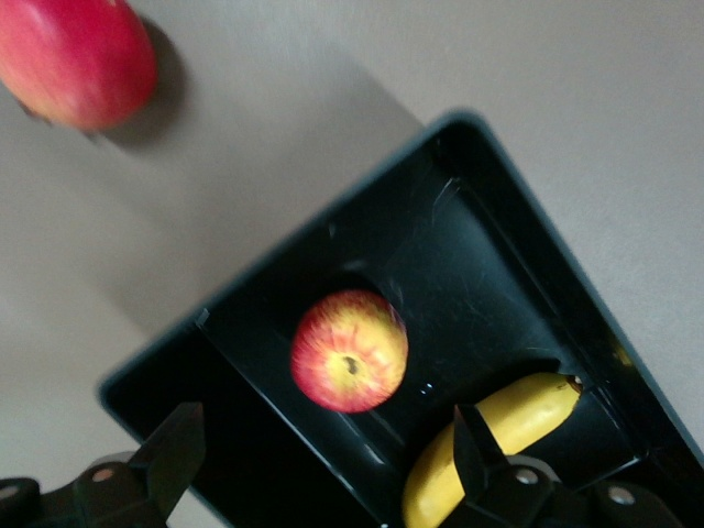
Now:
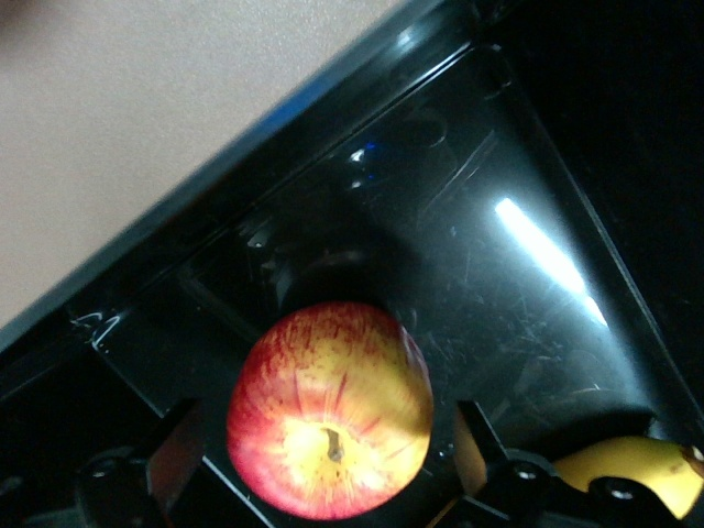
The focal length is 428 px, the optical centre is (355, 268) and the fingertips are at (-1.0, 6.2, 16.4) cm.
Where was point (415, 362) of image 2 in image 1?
[397, 322]
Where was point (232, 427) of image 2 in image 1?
[295, 356]
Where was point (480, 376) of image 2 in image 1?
[442, 337]
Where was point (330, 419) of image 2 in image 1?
[350, 350]
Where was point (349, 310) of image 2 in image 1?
[358, 293]
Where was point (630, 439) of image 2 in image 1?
[540, 374]
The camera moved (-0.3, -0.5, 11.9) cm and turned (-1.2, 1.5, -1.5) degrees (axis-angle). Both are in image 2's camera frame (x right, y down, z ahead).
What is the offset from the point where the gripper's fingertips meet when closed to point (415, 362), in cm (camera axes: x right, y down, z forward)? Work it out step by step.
In image 1: (397, 322)
Lens distortion: small
With the camera's turn undone = (397, 322) rotated by (1.2, -1.5, 1.5) degrees = (384, 314)
Shift in y = 314 − 362 = -48 px
Pixels from centre = 314 − 268 = 46 px
Depth = (focal length × move down − pixels from centre × move ahead) / shift = (428 × (-0.5) − 46 × 11.9) / (-48) = (-214 − 547.4) / (-48) = -761.4 / (-48) = 15.9 cm
Right of the camera = (x − centre x) × depth / focal length = (415 − 355) × 15.9 / 428 = 2.2 cm
Down from the camera = (y − centre y) × depth / focal length = (362 − 268) × 15.9 / 428 = 3.5 cm
From the fingertips = (right, down, depth) − fingertips = (2.2, 3.5, 15.9) − (-1.0, 6.2, 16.4) = (3.2, -2.7, -0.5) cm
Between the fingers? no
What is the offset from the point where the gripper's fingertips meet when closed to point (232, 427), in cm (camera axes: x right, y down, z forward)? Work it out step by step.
In image 1: (295, 356)
Lens distortion: small
With the camera's turn undone = (295, 356) rotated by (1.2, -1.5, 1.5) degrees = (282, 345)
Shift in y = 345 − 427 = -82 px
Pixels from centre = 345 − 268 = 77 px
Depth = (focal length × move down − pixels from centre × move ahead) / shift = (428 × (-0.5) − 77 × 11.9) / (-82) = (-214 − 916.3) / (-82) = -1130.3 / (-82) = 13.8 cm
Right of the camera = (x − centre x) × depth / focal length = (232 − 355) × 13.8 / 428 = -4.0 cm
Down from the camera = (y − centre y) × depth / focal length = (427 − 268) × 13.8 / 428 = 5.1 cm
From the fingertips = (right, down, depth) − fingertips = (-4.0, 5.1, 13.8) − (-1.0, 6.2, 16.4) = (-3.0, -1.1, -2.6) cm
Between the fingers? maybe
